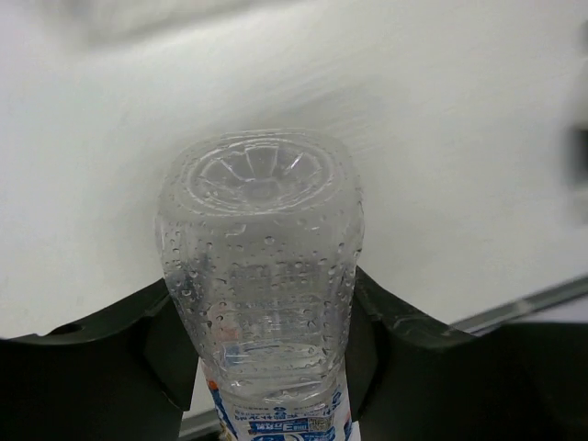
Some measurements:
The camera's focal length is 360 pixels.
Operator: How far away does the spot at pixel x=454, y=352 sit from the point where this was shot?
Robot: roughly 0.044 m
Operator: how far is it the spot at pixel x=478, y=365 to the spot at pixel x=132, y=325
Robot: roughly 0.066 m
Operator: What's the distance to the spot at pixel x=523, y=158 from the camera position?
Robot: roughly 0.235 m
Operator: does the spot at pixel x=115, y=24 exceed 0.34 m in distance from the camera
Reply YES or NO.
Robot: NO
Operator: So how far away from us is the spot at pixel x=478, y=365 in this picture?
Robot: roughly 0.044 m
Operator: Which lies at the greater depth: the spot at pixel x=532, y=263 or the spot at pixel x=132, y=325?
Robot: the spot at pixel x=532, y=263
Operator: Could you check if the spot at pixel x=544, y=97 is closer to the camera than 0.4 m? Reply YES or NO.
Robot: YES
